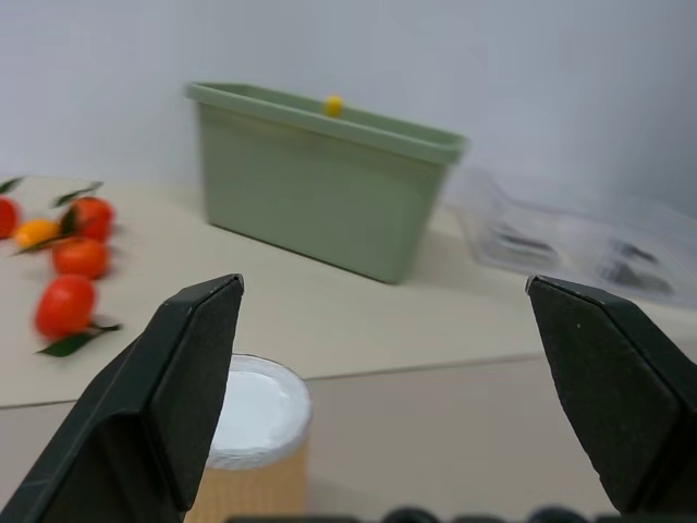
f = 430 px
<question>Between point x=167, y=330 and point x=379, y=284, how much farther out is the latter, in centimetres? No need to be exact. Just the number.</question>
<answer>37</answer>
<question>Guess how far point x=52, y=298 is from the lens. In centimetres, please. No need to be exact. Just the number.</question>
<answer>27</answer>
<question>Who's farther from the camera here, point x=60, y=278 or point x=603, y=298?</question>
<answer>point x=60, y=278</answer>
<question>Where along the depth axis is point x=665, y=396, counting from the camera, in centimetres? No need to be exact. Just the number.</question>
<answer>6</answer>
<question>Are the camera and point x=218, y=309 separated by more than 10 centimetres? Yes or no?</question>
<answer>no</answer>
